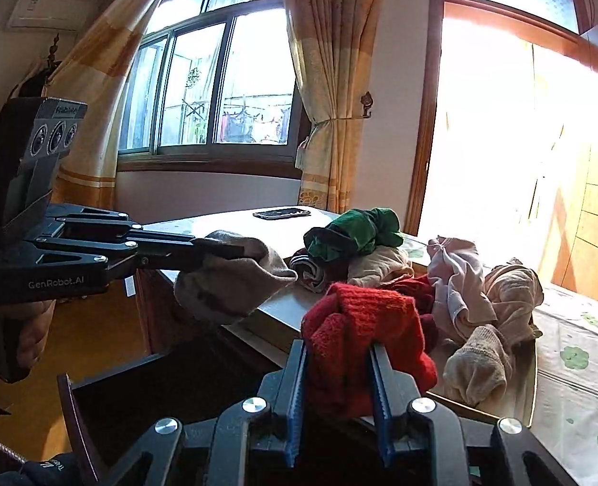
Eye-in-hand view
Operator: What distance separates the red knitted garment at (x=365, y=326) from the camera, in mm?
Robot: ~105 millimeters.
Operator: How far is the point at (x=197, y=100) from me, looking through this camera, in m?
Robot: ~1.629 meters.
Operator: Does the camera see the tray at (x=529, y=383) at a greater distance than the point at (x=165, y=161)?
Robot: No.
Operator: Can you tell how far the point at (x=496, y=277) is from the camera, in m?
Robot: ~0.238 meters.
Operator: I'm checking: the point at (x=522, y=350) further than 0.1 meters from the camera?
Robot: Yes.
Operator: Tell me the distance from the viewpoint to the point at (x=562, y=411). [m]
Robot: ~0.120 meters.
